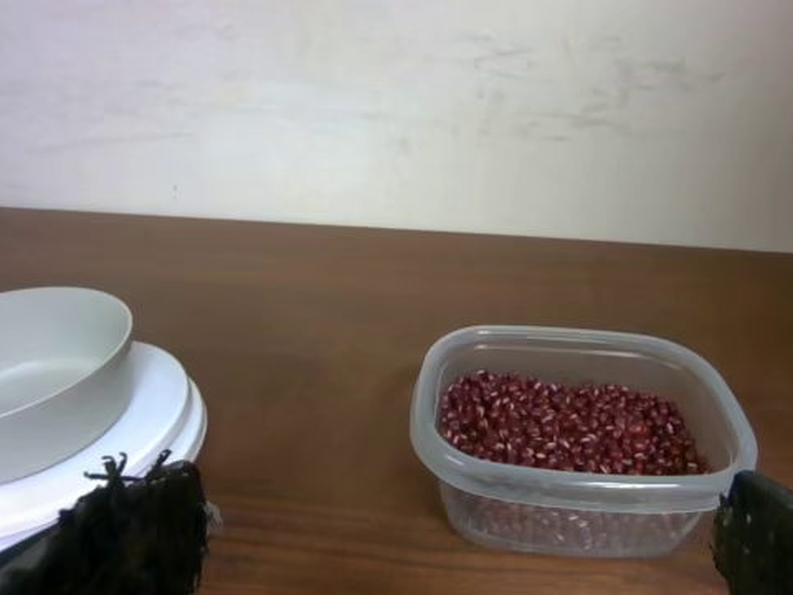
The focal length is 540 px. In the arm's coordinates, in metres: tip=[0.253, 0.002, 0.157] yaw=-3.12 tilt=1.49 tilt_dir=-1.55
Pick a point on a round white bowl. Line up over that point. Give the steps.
Round white bowl: at (38, 380)
Where the gripper would land: below the image
Error right in the image ≈ -0.242 m
Error up in the image ≈ 0.174 m
Image right, in the arm's axes = (cos(yaw), sin(yaw)) = (cos(-3.12), sin(-3.12)) = (-1.000, -0.022)
Image up, in the arm's axes = (-sin(yaw), cos(yaw)) = (0.022, -1.000)
Move = error right × image right + error up × image up = -0.242 × (-1.000, -0.022) + 0.174 × (0.022, -1.000) = (0.246, -0.169) m
New position = tip + move = (0.253, 0.002) + (0.246, -0.169) = (0.499, -0.167) m
Length of the move = √(0.246² + (-0.169)²) = 0.298 m
Already lined up (within 0.02 m)? 0.298 ≥ 0.02, so no
